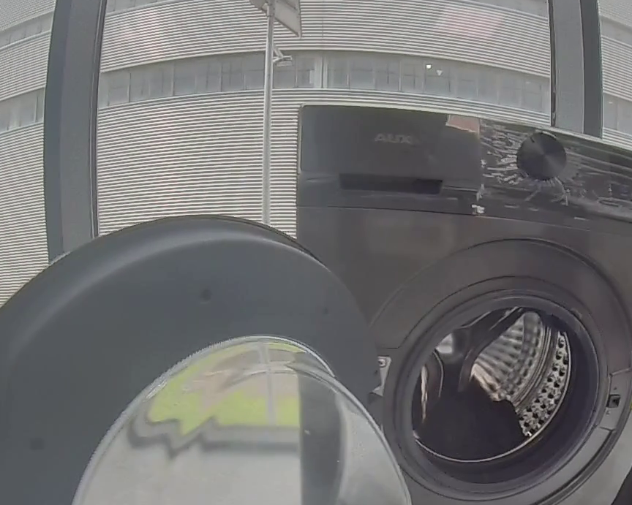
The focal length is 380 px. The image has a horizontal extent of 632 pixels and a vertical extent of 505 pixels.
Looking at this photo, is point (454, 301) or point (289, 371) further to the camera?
point (454, 301)

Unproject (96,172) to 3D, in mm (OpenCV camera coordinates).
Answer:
(-684, -280, 1140)

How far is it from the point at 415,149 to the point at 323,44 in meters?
0.825

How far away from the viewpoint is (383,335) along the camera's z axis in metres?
0.472

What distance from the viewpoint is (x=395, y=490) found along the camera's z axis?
28.9 centimetres

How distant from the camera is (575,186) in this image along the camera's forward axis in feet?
1.425

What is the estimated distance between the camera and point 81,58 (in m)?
1.049

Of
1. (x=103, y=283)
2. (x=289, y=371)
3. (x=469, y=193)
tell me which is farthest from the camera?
(x=469, y=193)

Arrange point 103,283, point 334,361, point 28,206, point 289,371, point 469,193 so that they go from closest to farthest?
point 103,283 < point 289,371 < point 334,361 < point 469,193 < point 28,206

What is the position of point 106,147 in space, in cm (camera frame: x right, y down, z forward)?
(-65.1, -35.5, 114.0)

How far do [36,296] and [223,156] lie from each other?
3.310ft

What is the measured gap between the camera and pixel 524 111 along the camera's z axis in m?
1.084

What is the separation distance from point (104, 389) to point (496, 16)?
1389mm

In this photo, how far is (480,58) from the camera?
3.550 feet

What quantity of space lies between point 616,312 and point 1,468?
670mm

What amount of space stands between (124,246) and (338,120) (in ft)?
1.051

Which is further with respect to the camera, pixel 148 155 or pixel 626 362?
pixel 148 155

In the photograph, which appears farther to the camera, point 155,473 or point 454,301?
point 454,301

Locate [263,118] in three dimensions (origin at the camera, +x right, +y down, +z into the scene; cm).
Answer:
(-15.2, -39.4, 112.2)

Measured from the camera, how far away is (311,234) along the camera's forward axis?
0.461 m

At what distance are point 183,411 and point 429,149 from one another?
385 mm

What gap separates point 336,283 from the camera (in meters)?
0.352

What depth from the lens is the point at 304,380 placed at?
285 mm
